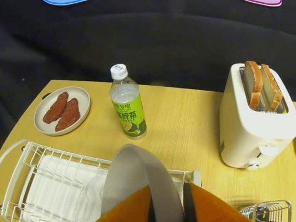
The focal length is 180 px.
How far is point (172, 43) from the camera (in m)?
0.500
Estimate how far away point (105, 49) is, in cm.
51.8
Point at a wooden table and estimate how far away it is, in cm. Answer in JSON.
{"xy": [190, 128], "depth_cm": 45.4}
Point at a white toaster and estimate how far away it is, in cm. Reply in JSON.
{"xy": [251, 137], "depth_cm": 27.0}
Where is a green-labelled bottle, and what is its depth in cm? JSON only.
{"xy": [127, 103], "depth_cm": 32.4}
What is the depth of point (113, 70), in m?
0.288
